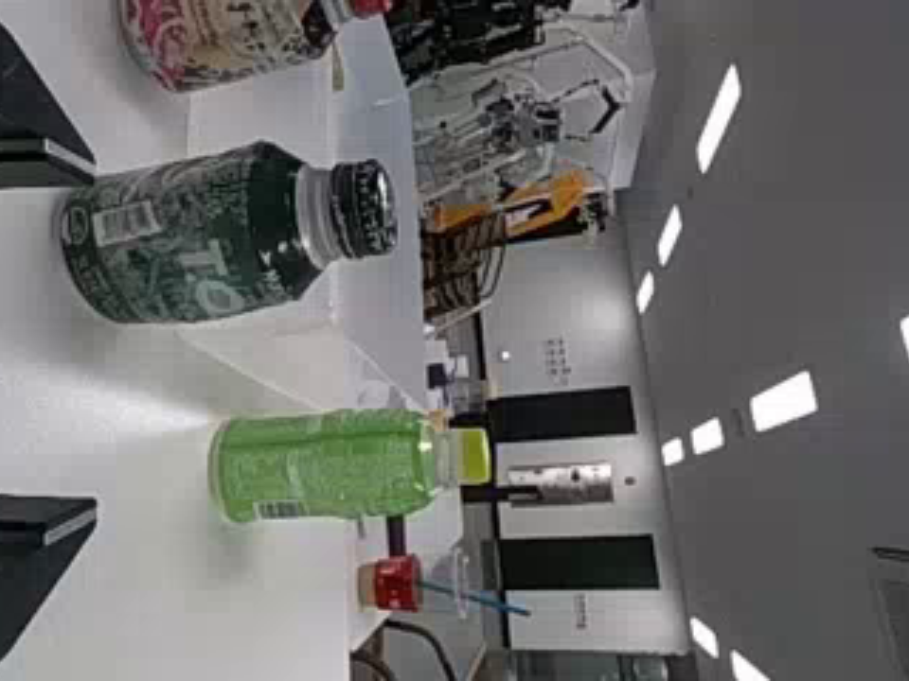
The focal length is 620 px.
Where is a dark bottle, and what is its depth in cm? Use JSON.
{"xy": [194, 236], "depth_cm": 23.0}
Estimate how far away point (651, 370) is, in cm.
874.4
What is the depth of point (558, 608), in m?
9.001
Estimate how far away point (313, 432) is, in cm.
33.3
